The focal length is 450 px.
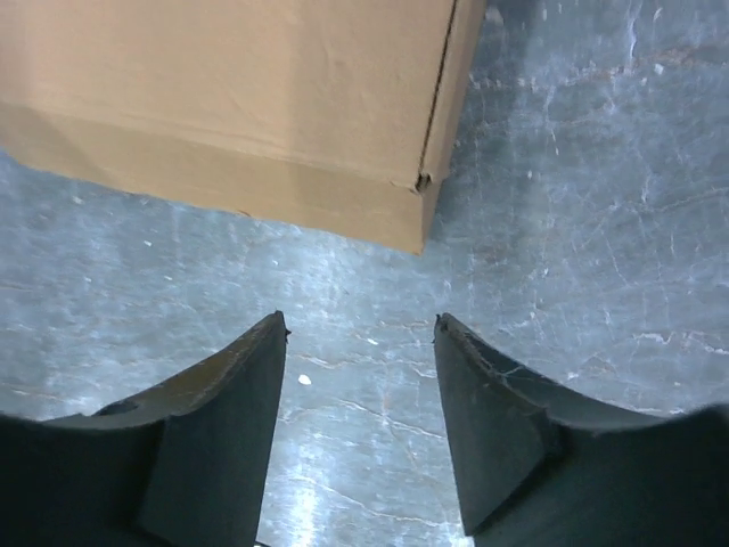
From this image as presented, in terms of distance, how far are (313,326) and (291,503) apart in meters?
0.140

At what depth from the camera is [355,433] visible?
28.4 centimetres

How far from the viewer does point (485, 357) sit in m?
0.105

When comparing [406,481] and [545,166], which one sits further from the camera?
[406,481]

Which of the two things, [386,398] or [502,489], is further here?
[386,398]

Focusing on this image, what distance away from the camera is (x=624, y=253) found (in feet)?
0.701

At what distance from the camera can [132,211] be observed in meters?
0.287

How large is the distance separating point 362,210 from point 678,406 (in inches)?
7.46

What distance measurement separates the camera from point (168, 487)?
0.061 meters

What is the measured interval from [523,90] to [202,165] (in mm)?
155

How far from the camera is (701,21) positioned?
183 mm

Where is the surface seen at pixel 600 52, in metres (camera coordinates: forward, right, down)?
(0.195, 0.105, -0.098)

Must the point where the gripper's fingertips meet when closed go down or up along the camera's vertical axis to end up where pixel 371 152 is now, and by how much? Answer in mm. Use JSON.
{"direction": "up", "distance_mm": 65}

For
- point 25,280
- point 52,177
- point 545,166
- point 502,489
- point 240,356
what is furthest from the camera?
point 25,280

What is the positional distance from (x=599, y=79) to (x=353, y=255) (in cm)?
14.7

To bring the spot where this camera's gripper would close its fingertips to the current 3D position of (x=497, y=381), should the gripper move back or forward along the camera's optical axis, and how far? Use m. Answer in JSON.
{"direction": "back", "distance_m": 0.059}

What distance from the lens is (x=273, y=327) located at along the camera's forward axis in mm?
132

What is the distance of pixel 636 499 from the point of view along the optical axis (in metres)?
0.047

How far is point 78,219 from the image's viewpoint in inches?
11.87

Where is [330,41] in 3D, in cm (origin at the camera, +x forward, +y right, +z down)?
(16.7, -1.3, -8.8)

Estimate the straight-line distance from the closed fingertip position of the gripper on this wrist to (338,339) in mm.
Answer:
123

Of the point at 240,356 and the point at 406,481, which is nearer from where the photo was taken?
the point at 240,356

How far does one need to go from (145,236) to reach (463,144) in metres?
0.208

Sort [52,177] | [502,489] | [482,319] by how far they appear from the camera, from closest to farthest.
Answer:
[502,489]
[482,319]
[52,177]

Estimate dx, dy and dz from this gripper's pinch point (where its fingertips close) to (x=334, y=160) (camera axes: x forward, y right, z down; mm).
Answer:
(28, -10, -63)

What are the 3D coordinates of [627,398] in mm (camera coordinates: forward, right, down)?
(231, 138, 65)

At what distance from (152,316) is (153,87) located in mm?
168
